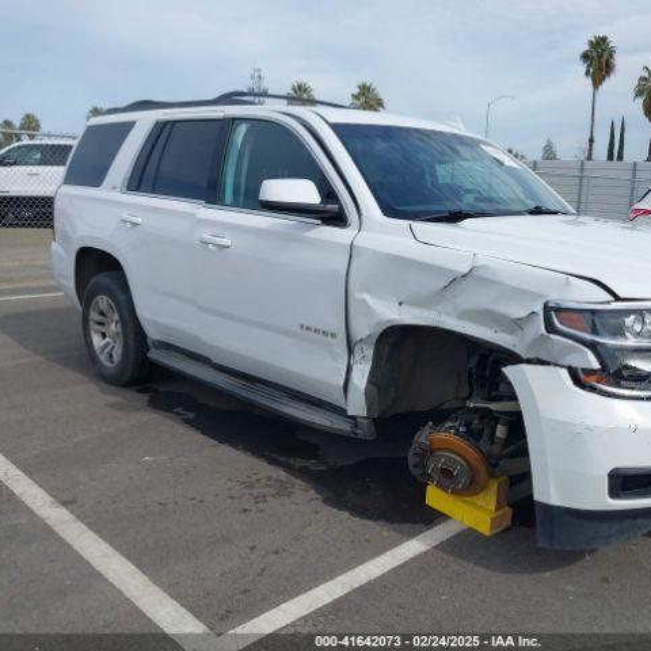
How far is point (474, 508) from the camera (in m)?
3.303
